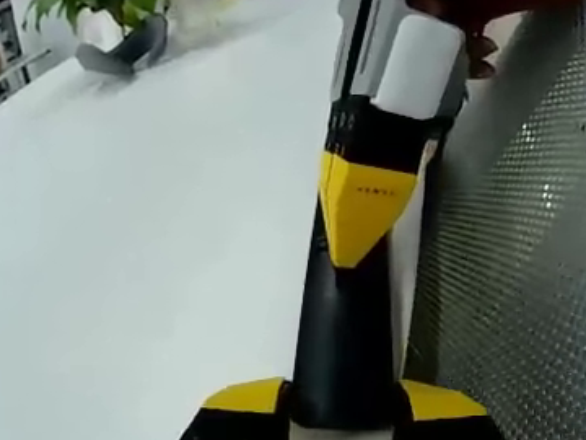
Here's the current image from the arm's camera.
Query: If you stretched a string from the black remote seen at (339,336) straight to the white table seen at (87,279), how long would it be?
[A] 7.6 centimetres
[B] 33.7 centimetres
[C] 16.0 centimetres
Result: [C] 16.0 centimetres
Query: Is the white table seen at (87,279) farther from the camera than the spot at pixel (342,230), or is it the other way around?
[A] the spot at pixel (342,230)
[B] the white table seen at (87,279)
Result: [B] the white table seen at (87,279)
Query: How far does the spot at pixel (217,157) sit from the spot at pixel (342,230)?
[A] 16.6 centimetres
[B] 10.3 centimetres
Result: [A] 16.6 centimetres
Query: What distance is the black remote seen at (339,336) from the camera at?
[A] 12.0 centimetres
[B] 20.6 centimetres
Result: [A] 12.0 centimetres
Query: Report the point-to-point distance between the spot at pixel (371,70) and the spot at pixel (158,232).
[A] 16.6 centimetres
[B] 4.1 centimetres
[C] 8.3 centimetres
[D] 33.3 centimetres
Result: [A] 16.6 centimetres
